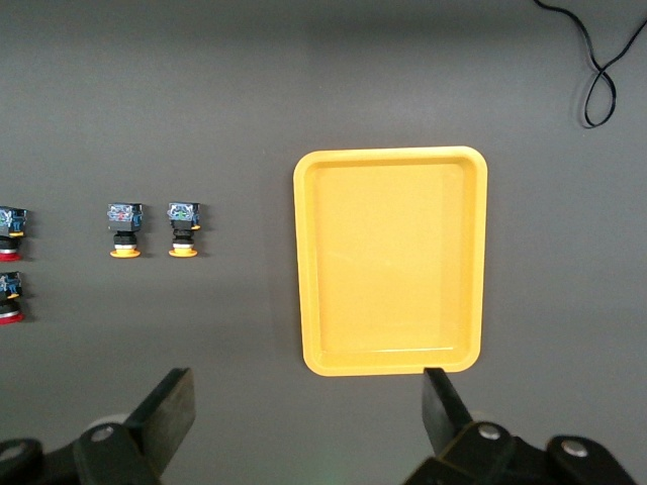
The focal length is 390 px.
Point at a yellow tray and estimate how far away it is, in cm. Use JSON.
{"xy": [390, 261], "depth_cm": 58.6}
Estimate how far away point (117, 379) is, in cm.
63.5
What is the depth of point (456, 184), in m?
0.563
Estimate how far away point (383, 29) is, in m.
0.527
